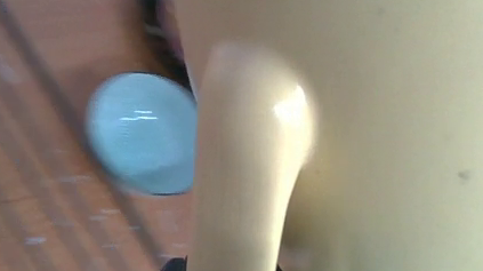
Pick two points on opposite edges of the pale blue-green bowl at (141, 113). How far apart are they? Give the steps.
Physical size ~ 10.1 cm
Edges: (141, 73), (141, 191)
Size in pixels = 191 - 73 = 118 px
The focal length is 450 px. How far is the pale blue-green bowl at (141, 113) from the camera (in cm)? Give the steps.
Depth = focal length * physical size / size in pixels = 450 * 10.1 / 118 = 38.5 cm
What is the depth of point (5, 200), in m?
0.332
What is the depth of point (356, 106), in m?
0.067
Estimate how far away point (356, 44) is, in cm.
6.1
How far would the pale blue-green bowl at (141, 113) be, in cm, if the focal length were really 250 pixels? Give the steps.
Depth = focal length * physical size / size in pixels = 250 * 10.1 / 118 = 21.4 cm
